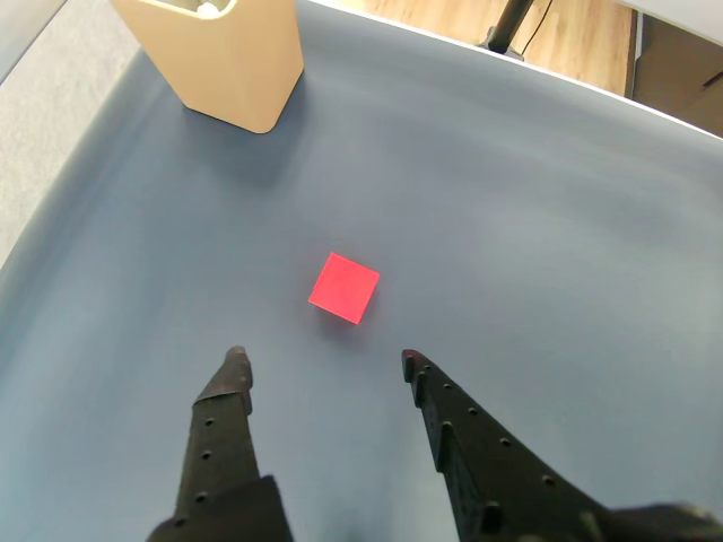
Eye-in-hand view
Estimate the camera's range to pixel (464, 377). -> Roughly 22.8 cm from the viewpoint.
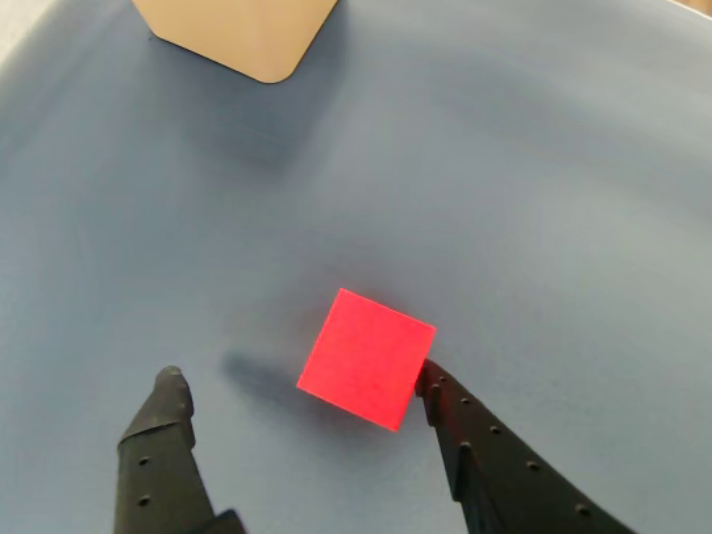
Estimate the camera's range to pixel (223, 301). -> Roughly 15.3 cm from the viewpoint.
